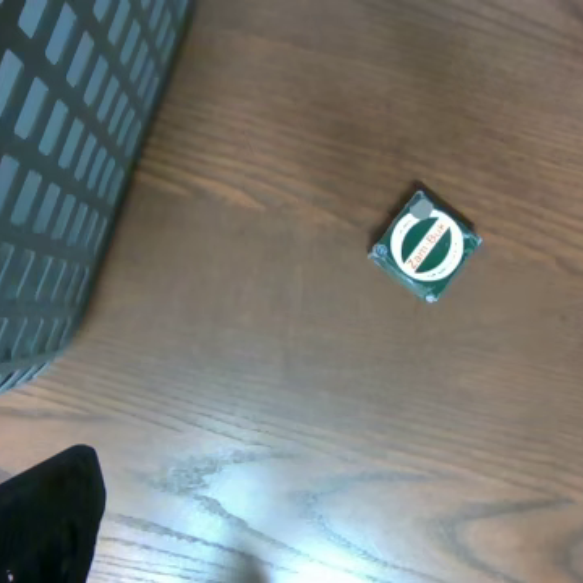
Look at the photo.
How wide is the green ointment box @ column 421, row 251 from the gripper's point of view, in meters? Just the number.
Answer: 0.065
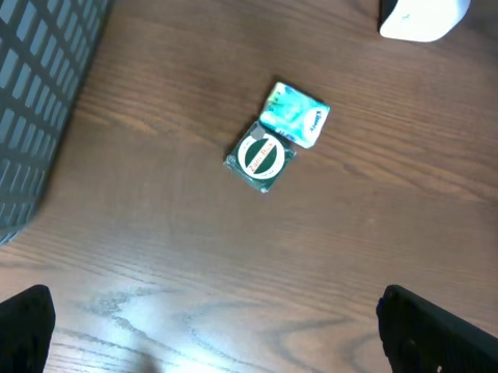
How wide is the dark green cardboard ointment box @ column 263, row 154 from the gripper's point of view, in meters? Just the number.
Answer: 0.062
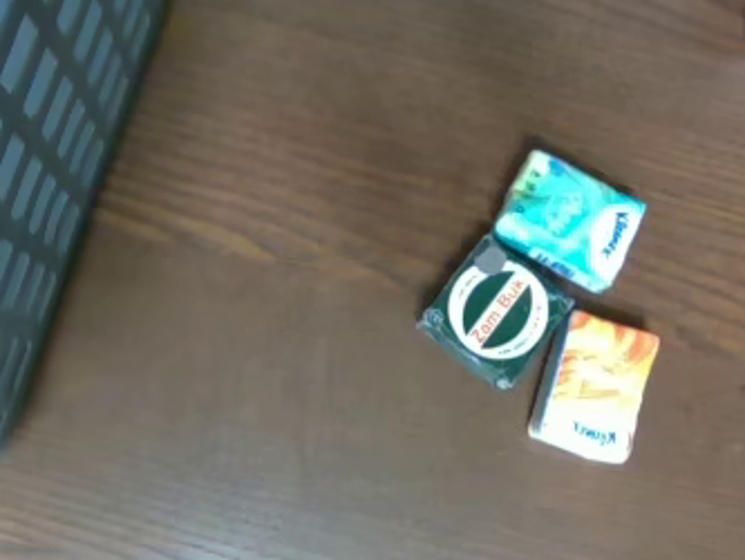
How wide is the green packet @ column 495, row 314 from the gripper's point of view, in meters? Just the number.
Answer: 0.063
